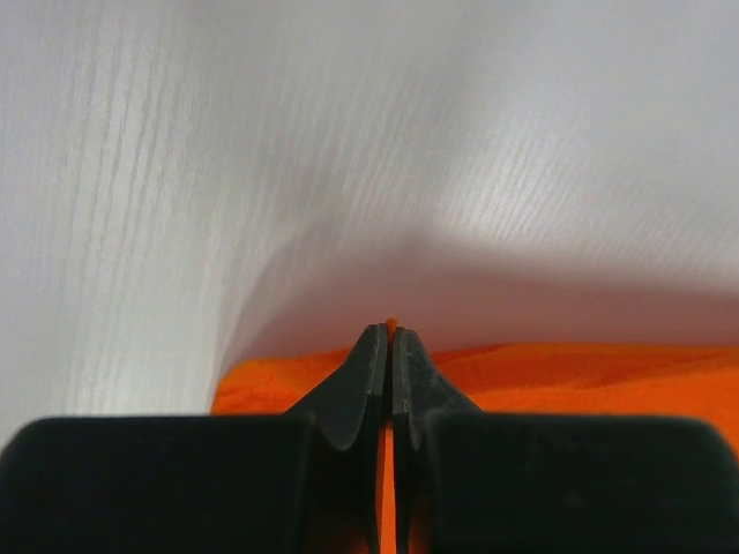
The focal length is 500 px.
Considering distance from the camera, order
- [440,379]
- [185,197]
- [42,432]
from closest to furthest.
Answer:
[42,432], [440,379], [185,197]

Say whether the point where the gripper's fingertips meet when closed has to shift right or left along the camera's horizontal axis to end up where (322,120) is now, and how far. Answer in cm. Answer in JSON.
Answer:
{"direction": "left", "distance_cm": 2.1}

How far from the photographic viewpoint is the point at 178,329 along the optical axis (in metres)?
0.20

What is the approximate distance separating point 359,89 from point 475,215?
0.205 feet

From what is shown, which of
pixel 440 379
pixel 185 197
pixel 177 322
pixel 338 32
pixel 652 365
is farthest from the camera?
pixel 652 365

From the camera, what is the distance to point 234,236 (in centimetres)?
18.6

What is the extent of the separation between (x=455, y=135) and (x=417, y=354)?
9.2cm

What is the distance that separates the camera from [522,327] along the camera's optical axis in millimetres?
213

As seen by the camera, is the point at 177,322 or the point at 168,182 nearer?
the point at 168,182

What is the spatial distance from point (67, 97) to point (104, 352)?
3.87 inches

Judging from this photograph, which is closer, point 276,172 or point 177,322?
point 276,172

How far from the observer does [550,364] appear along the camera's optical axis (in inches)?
8.55

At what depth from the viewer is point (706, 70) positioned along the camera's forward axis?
16.9 cm

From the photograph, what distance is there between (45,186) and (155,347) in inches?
2.81

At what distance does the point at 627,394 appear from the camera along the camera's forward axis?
22.5 centimetres

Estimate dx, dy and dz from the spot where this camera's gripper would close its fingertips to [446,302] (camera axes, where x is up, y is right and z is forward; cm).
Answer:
(0.8, 2.7, 5.6)

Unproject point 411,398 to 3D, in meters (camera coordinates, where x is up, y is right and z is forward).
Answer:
(-0.022, 0.008, 0.089)

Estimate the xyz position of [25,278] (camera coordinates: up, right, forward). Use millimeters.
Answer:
(-1, -126, 189)

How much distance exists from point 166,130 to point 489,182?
113 mm

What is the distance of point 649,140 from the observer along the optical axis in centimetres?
17.9

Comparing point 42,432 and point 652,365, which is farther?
point 652,365

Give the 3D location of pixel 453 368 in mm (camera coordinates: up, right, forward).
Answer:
(-40, 36, 214)

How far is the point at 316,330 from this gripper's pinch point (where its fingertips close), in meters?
0.06

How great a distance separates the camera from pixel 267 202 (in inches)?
7.14

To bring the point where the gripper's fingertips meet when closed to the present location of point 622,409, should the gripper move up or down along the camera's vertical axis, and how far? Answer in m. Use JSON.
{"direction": "down", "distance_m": 0.044}

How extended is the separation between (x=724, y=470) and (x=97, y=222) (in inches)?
7.65

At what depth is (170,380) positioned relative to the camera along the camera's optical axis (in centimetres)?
21.4
